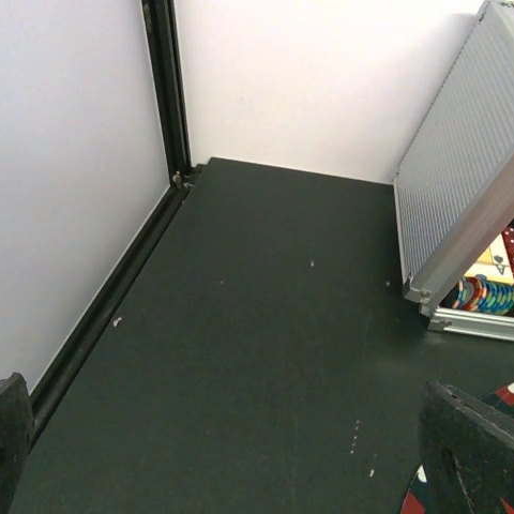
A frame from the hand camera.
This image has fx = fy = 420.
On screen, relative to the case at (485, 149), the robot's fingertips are lower.
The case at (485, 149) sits 31.7 centimeters from the gripper's fingertips.
